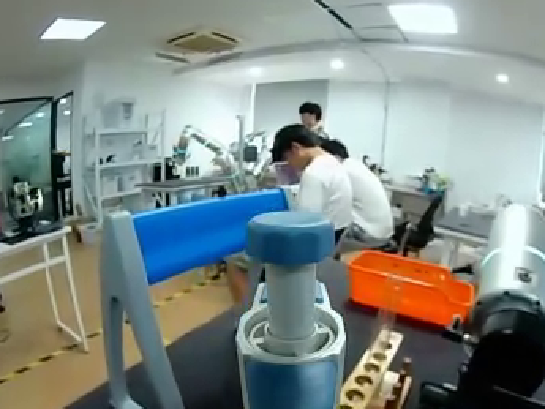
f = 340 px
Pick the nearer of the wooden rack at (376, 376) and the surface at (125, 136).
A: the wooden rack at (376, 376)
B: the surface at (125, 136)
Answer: A: the wooden rack at (376, 376)
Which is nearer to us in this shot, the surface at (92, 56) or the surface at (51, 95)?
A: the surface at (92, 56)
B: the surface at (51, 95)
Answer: A: the surface at (92, 56)
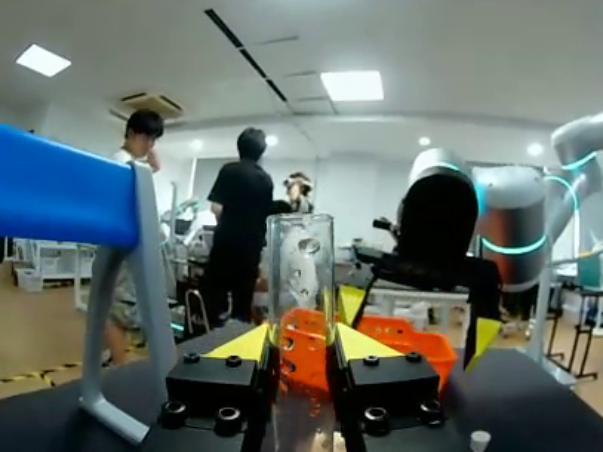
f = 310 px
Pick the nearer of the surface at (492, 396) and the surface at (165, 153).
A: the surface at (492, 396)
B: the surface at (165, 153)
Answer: A: the surface at (492, 396)
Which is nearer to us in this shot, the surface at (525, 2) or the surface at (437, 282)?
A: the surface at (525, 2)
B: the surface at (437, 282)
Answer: B: the surface at (437, 282)
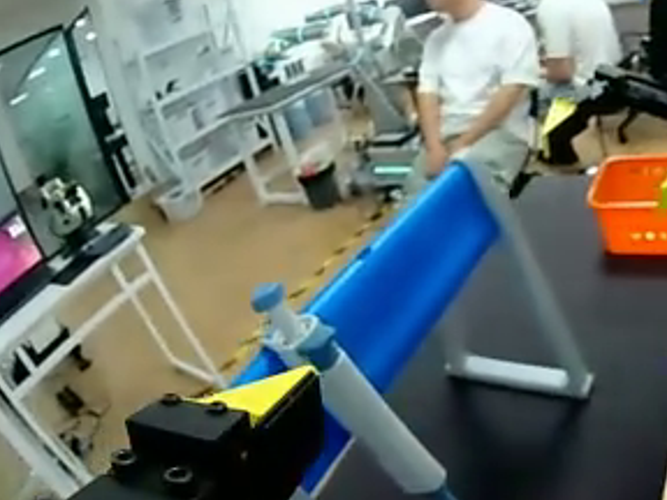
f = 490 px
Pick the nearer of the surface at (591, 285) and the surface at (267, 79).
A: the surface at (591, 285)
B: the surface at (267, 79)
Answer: A: the surface at (591, 285)
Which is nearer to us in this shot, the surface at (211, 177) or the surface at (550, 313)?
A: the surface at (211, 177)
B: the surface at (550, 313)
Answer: B: the surface at (550, 313)
